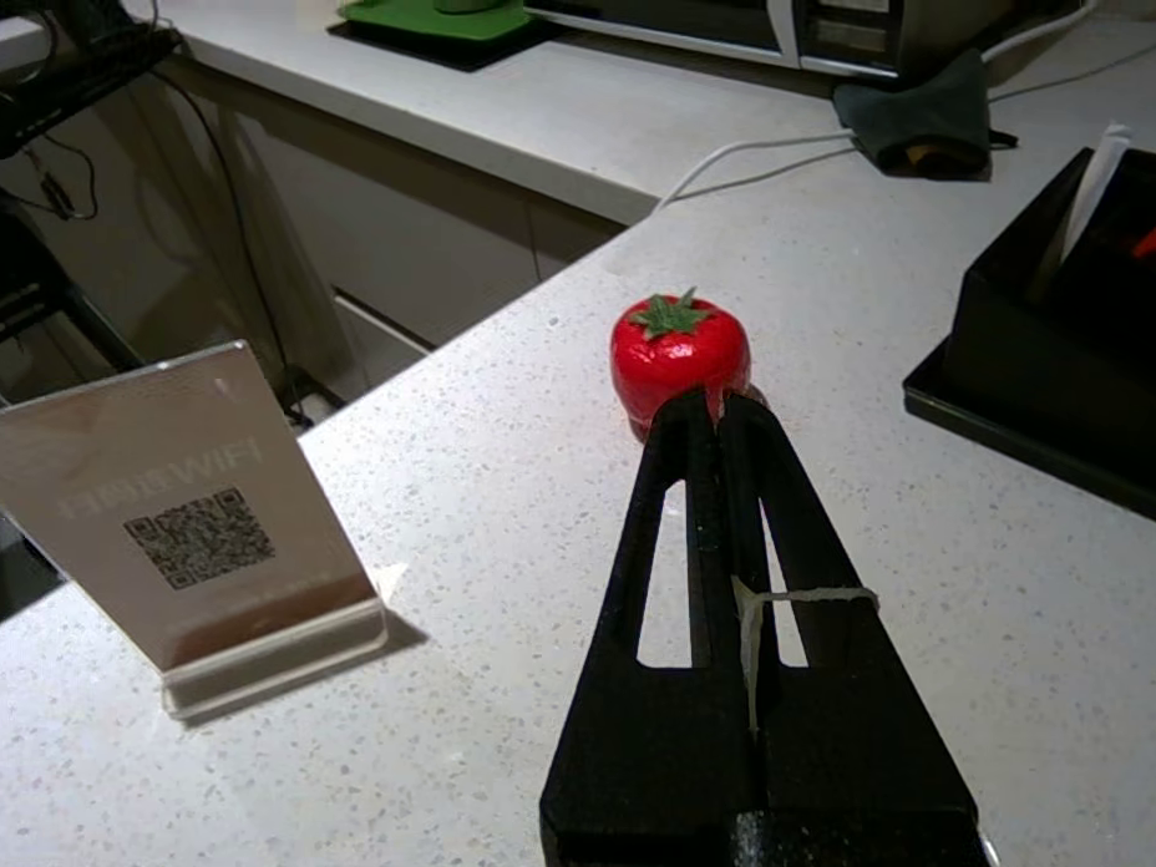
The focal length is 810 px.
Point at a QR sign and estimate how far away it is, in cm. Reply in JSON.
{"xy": [202, 540], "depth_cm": 32.3}
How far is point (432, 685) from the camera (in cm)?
35.4
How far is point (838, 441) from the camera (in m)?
0.44
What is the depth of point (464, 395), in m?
0.49
